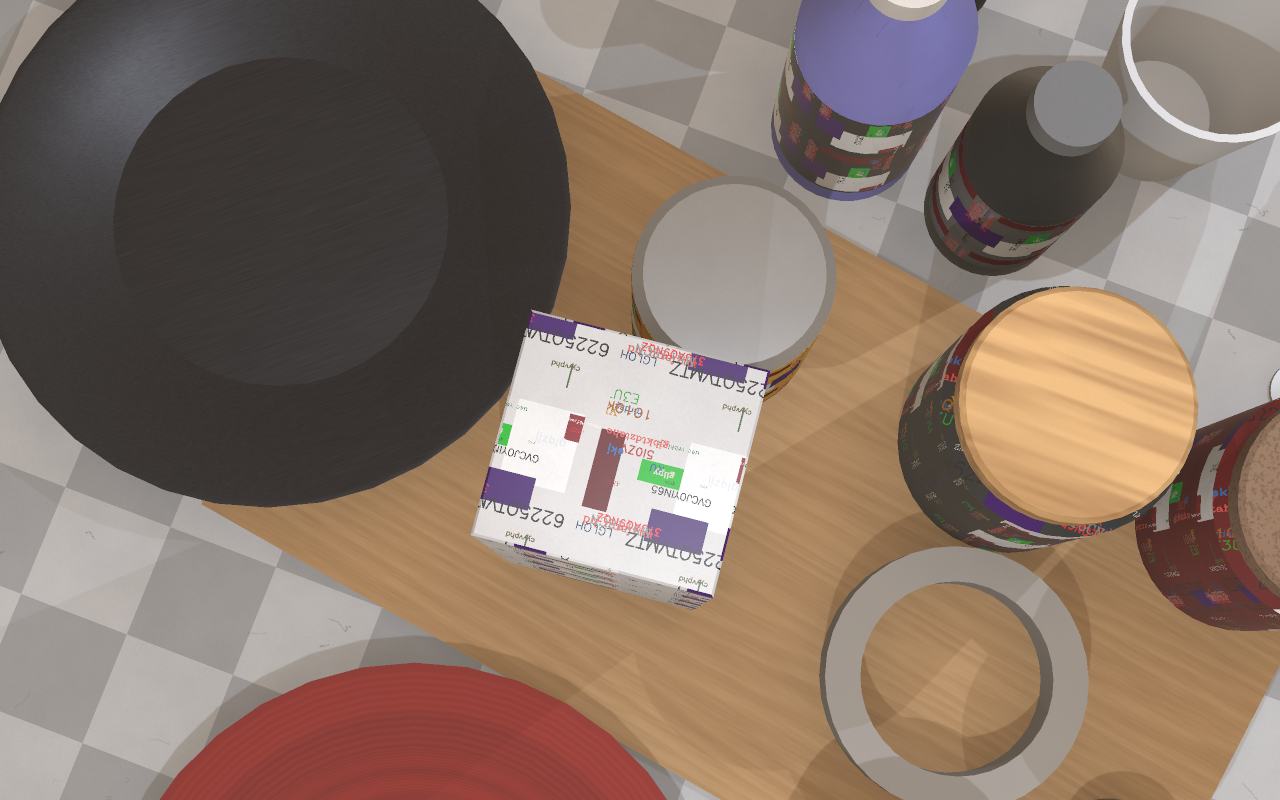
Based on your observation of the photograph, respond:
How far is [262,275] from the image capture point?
796 mm

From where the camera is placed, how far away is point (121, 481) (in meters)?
0.792

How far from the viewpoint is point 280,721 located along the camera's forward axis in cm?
76.4

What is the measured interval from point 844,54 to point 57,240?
341mm

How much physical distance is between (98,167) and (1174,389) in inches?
17.37

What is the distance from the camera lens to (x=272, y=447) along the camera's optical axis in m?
0.778

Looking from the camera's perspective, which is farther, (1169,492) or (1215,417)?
(1215,417)

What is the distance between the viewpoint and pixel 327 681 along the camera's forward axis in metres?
0.765

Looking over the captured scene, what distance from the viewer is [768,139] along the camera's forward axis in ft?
2.662

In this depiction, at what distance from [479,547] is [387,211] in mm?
145

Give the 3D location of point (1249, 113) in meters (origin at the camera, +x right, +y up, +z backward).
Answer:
(0.242, 0.114, -0.765)

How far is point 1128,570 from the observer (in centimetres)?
78.6

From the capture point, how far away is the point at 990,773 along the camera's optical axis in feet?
2.467

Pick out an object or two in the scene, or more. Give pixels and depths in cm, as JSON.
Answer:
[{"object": "box", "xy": [619, 460], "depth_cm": 59.3}, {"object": "can", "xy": [735, 275], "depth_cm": 68.9}]

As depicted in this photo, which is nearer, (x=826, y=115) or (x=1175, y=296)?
(x=826, y=115)

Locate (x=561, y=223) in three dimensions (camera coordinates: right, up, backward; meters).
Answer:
(-0.032, 0.072, -0.781)

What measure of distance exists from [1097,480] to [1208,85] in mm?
233
